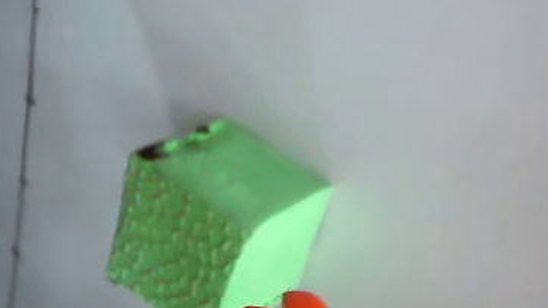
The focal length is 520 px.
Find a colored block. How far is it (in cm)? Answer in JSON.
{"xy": [222, 215], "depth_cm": 10.0}
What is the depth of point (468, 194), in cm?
9.8
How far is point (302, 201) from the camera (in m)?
0.110
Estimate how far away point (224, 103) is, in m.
0.135
